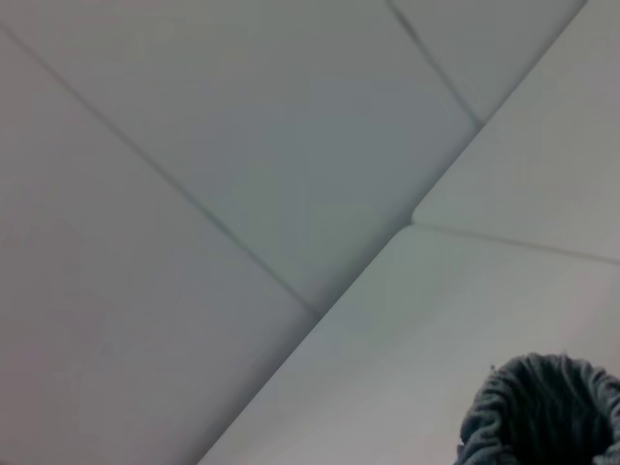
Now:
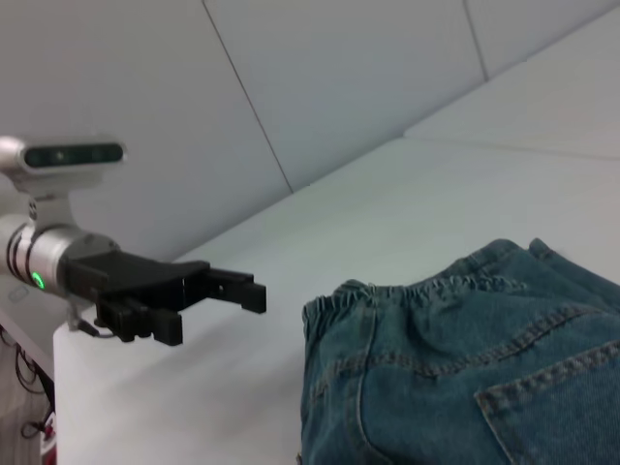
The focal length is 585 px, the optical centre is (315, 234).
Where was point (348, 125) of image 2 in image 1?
[352, 229]
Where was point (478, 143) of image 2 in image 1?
[504, 240]
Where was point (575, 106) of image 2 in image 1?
[603, 174]
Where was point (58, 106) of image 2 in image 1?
[49, 337]
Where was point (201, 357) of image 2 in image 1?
out of view
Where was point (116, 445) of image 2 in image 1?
out of view
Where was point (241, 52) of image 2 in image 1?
[219, 205]
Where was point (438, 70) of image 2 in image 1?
[429, 136]
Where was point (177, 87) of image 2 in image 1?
[164, 267]
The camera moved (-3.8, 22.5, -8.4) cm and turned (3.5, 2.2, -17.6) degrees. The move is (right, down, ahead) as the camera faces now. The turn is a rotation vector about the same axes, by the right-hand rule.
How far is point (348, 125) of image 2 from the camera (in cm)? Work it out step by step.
In image 1: (352, 229)
Lens distortion: small
Without the rotation = (352, 229) rotated by (-3.5, -2.2, 17.6) degrees = (324, 272)
Shift in y = 272 - 125 = 147 px
Pixels from centre = 272 - 234 = 38 px
Depth = (focal length * move down - pixels from centre * move ahead) / shift = (585 * 22.5 - 38 * (-8.4)) / 147 = (13162.5 - (-319.2)) / 147 = 13481.7 / 147 = 91.7 cm
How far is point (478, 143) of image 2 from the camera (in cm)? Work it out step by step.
In image 1: (504, 240)
Lens distortion: small
Without the rotation = (504, 240) rotated by (-3.5, -2.2, 17.6) degrees = (465, 328)
Shift in y = 328 - 143 = 185 px
Pixels from centre = 328 - 234 = 94 px
Depth = (focal length * move down - pixels from centre * move ahead) / shift = (585 * 22.5 - 94 * (-8.4)) / 185 = (13162.5 - (-789.6)) / 185 = 13952.1 / 185 = 75.4 cm
